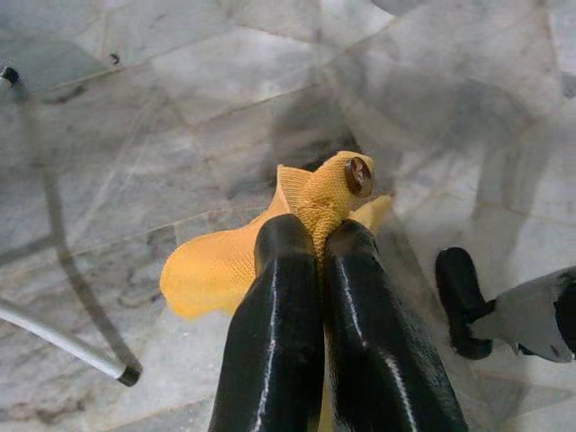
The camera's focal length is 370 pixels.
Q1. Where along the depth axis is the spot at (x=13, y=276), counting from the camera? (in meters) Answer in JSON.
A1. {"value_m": 0.644}

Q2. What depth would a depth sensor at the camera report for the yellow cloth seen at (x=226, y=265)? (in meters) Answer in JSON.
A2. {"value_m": 0.122}

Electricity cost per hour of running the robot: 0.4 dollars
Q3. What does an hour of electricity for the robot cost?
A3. 0.4 dollars

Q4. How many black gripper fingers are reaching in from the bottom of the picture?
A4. Two black fingers

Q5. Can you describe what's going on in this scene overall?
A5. Two shiny black gripper fingers are pinching a piece of yellow-orange mesh-like cloth with a brown button-like disc on it. Below is a grey and white floor with a stone-like pattern. A pale pole with a dark tip is on the left, and a grey and black object stands on the right.

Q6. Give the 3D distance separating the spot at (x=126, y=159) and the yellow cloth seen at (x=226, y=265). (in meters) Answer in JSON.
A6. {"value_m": 0.627}

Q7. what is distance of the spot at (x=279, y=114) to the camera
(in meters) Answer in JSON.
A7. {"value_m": 0.686}

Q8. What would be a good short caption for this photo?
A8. Black gripper holding yellow fabric above a stone-patterned floor

